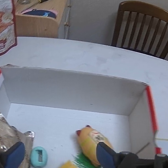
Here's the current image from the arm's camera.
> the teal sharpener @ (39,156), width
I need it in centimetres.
Maybe 3.1 cm.
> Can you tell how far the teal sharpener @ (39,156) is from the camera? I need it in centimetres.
Somewhere near 29.3 cm.
